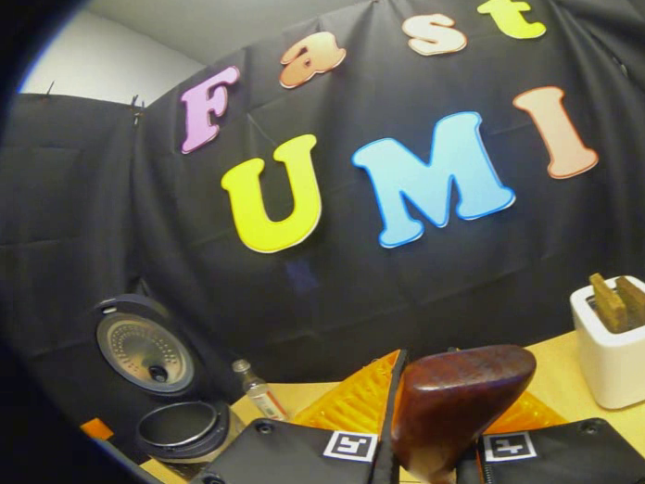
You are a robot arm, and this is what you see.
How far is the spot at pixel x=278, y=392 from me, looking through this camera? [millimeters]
795mm
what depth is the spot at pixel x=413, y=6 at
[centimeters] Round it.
71cm
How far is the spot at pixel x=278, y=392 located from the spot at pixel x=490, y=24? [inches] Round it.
59in
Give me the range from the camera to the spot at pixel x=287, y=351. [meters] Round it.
0.85m
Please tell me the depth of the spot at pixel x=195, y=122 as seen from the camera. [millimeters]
939mm
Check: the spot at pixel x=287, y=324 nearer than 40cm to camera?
nope
